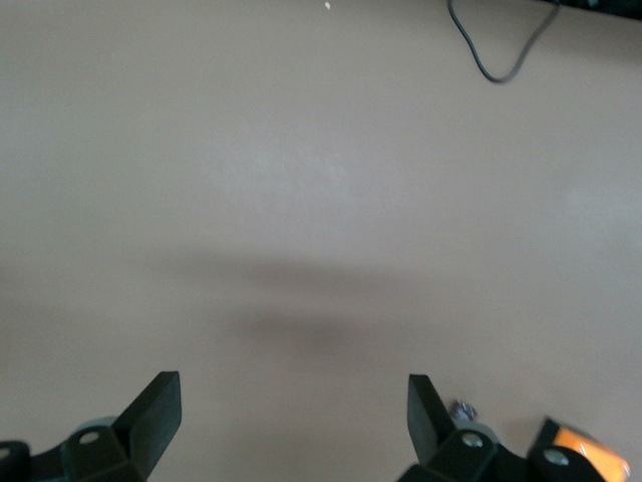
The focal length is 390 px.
- Distance of the spot at (204, 279) from the lens?
Options: 102.6 centimetres | 214.5 centimetres | 49.0 centimetres
- 49.0 centimetres
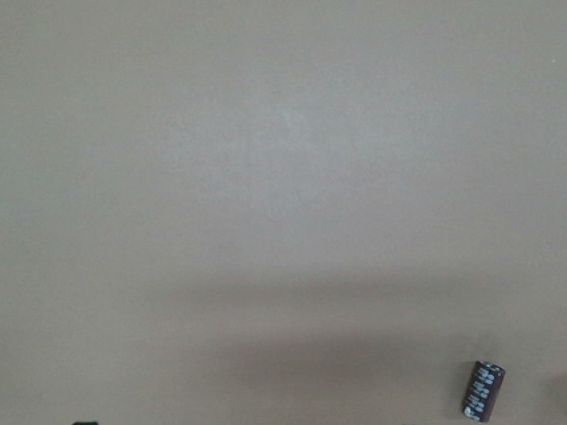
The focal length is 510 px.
- Distance of the spot at (293, 90) from the lens?
Options: 366.1 centimetres | 57.2 centimetres | 106.2 centimetres | 197.2 centimetres
- 57.2 centimetres
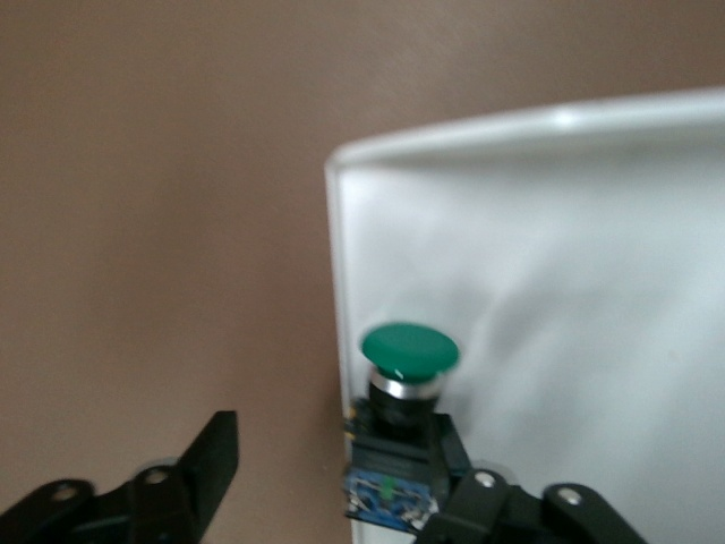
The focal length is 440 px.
- Distance of the spot at (173, 436) from the lens?
Options: 31.7 centimetres | 21.4 centimetres | 14.5 centimetres
- 31.7 centimetres
